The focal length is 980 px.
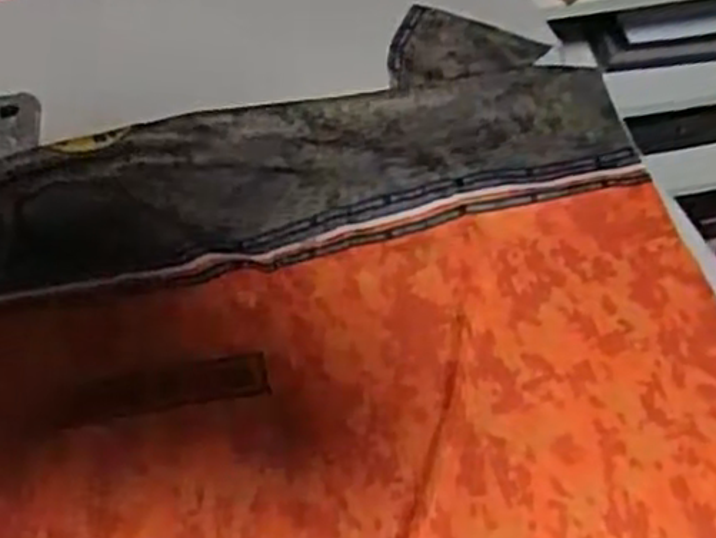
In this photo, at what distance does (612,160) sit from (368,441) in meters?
0.27

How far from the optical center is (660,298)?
0.63m

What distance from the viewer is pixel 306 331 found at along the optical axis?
24.70 inches

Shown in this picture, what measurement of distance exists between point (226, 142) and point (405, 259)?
0.16 meters

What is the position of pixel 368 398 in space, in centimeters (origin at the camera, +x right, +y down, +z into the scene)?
(0.6, 7.9, 60.0)

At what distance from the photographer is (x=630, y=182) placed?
679mm

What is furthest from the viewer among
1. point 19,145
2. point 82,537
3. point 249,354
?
point 19,145

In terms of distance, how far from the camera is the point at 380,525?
0.56 metres

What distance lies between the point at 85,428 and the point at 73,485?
37 mm

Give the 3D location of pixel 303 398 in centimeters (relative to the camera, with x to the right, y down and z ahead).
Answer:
(-3.3, 7.9, 60.2)

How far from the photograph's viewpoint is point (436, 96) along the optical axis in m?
0.72

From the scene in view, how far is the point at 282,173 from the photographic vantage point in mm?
692

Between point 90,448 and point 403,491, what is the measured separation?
0.616 feet

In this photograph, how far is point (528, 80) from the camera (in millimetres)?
725

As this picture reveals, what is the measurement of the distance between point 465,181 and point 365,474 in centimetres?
22.0

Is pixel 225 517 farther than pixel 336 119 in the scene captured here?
No

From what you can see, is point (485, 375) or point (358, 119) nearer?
point (485, 375)

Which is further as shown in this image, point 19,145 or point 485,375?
point 19,145

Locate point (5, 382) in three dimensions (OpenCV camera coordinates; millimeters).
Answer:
(-220, 71, 620)

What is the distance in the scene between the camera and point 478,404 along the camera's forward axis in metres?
0.59

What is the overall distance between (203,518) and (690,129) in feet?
3.07

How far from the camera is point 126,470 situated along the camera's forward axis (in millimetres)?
579

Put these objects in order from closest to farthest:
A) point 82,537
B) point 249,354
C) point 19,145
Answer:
1. point 82,537
2. point 249,354
3. point 19,145
